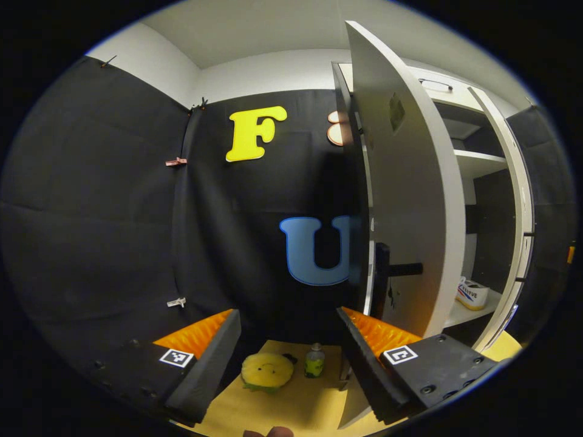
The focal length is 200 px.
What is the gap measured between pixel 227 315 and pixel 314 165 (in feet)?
2.47

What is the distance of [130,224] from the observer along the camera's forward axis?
0.51 metres

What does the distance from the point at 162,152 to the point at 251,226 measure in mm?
571

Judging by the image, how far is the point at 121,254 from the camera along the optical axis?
0.45 meters

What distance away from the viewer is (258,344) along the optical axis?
74.6cm

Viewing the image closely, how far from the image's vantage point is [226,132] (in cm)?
83.6

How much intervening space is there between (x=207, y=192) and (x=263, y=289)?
545 millimetres

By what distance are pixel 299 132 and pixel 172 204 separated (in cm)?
67.5

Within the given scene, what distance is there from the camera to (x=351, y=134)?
0.34m

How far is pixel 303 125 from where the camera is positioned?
2.610 ft

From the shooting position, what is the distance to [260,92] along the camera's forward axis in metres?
0.84

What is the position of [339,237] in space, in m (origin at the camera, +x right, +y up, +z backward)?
(0.194, -0.085, -0.766)

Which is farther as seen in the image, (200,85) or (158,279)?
(200,85)

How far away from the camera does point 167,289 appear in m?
0.62

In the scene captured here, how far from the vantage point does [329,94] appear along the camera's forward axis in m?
0.79

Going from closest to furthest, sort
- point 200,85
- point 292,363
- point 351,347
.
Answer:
point 351,347 < point 292,363 < point 200,85

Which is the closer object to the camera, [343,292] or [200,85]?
[343,292]

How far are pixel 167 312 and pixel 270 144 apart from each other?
3.058 ft

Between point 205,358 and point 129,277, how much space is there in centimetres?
65.1

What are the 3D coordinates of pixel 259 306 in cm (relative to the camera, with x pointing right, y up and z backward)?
(-14.0, -44.0, -76.2)

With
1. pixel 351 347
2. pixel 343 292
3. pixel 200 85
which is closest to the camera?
pixel 351 347

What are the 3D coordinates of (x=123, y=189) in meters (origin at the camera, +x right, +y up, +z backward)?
(-0.589, 0.119, -0.486)
